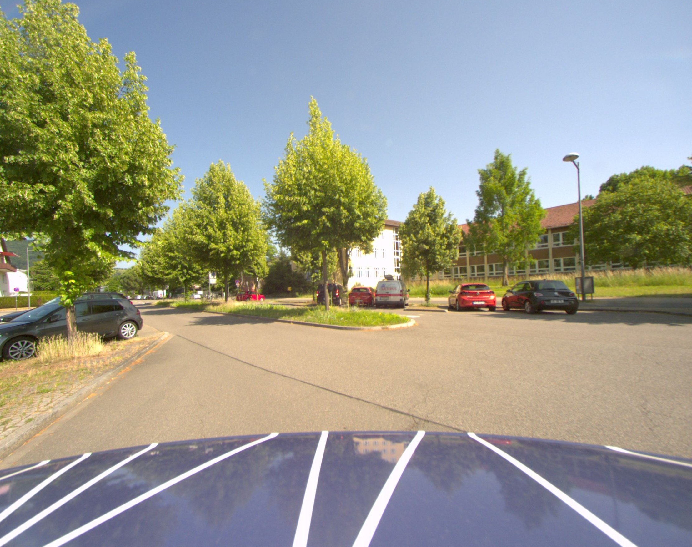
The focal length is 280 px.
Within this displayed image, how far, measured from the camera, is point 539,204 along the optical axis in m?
29.3

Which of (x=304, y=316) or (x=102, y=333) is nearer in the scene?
(x=102, y=333)

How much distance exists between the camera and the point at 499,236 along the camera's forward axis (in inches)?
1105

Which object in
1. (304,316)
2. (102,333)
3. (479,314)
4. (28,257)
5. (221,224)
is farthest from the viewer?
(221,224)

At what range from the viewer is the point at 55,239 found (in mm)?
5411

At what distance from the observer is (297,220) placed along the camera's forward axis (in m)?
10.7

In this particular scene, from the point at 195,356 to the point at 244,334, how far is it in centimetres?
273

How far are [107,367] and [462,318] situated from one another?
1211cm

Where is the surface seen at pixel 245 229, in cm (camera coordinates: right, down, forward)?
(-663, -283, 1836)

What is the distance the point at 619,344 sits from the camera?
663 centimetres

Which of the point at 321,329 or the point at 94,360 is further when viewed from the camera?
the point at 321,329

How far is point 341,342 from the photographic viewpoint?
776cm

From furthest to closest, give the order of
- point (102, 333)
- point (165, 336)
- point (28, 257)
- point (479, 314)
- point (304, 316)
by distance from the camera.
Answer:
point (479, 314)
point (304, 316)
point (165, 336)
point (102, 333)
point (28, 257)

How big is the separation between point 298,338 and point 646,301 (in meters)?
18.2

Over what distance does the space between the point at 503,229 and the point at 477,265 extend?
24.8 m

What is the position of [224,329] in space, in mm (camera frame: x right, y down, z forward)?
(-4944, 2276, 11010)

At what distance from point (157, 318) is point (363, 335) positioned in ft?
50.9

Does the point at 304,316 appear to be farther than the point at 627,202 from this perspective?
No

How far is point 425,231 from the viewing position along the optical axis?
1568 cm

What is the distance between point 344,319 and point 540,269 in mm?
43814

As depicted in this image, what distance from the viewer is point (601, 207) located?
28.1 metres

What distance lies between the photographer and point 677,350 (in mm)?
5949

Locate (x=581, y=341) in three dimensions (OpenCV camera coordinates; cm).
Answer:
(544, 159, 699)
